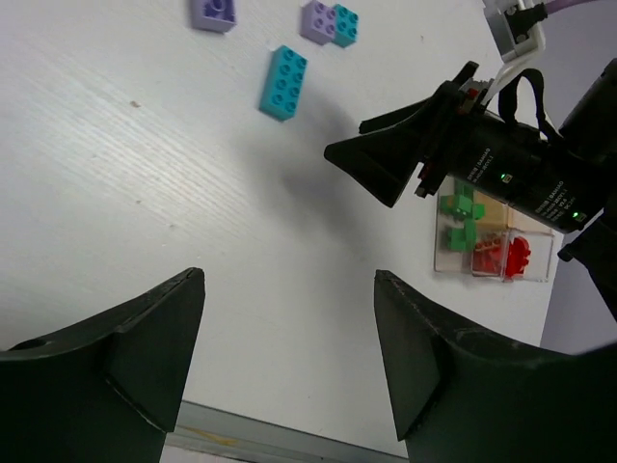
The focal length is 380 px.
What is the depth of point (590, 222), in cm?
28.3
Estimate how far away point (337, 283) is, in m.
0.443
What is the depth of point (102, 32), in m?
0.293
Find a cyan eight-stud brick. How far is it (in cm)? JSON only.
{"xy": [284, 81], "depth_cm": 36.7}
